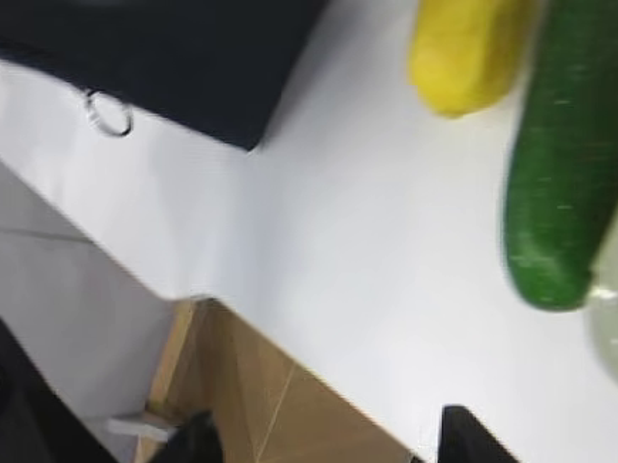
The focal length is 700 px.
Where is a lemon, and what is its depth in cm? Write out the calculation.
Location: (470, 51)
Edges: (408, 56), (522, 56)
Span in pixels = 522 - 408 = 114 px
Actual span: about 4.6 cm
Depth = focal length * actual span / span in pixels = 700 * 4.6 / 114 = 28.2 cm
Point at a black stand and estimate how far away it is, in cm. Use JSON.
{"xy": [2, 421], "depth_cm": 58.0}
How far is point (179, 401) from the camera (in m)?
1.715
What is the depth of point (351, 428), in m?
1.389
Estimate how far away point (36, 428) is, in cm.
55.2
